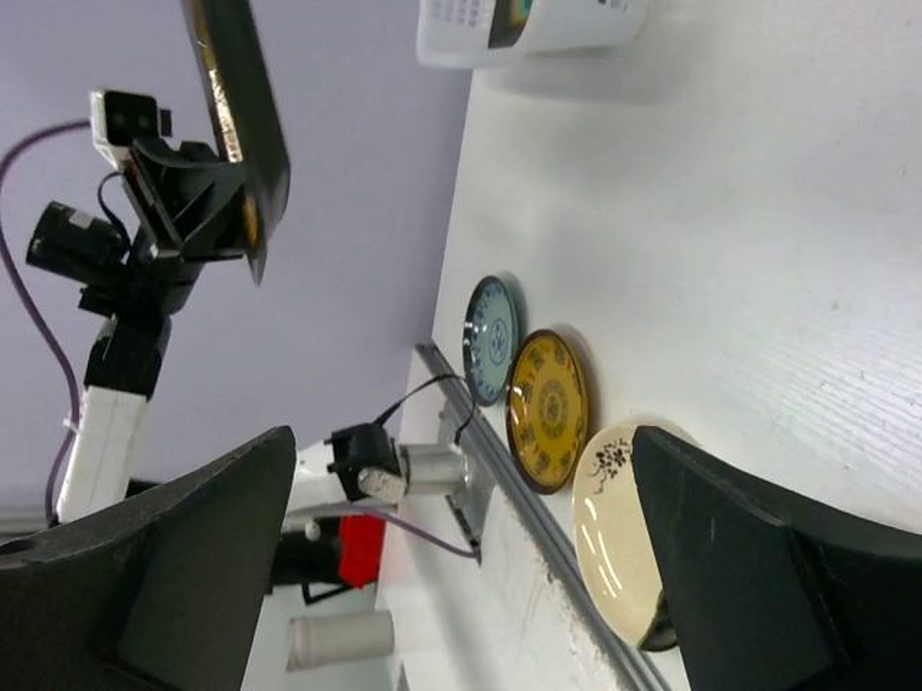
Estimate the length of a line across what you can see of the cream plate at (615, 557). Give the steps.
True span ~ 14.6 cm
Opposite edges: (596, 435), (634, 645)
Apparent span = sqrt((634 - 596)**2 + (645 - 435)**2) = 213 px
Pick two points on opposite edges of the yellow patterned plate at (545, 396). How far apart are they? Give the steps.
True span ~ 14.7 cm
Opposite edges: (547, 330), (547, 493)
Apparent span = 493 - 330 = 163 px
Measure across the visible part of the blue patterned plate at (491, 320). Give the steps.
True span ~ 14.9 cm
Opposite edges: (484, 405), (497, 277)
Apparent span = sqrt((497 - 484)**2 + (405 - 277)**2) = 129 px
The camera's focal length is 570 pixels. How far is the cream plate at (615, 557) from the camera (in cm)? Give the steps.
Depth = focal length * true span / apparent span = 570 * 14.6 / 213 = 39.1 cm
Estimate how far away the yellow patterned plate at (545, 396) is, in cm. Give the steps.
Depth = focal length * true span / apparent span = 570 * 14.7 / 163 = 51.4 cm
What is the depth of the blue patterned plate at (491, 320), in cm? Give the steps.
Depth = focal length * true span / apparent span = 570 * 14.9 / 129 = 65.8 cm
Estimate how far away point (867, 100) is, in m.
0.263
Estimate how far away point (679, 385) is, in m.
0.374
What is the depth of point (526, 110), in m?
0.616
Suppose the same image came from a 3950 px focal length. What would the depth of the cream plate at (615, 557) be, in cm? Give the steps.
Depth = focal length * true span / apparent span = 3950 * 14.6 / 213 = 270.8 cm
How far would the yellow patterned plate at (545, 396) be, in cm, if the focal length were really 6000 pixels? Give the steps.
Depth = focal length * true span / apparent span = 6000 * 14.7 / 163 = 541.1 cm
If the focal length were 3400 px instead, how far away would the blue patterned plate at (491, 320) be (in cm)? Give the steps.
Depth = focal length * true span / apparent span = 3400 * 14.9 / 129 = 392.7 cm
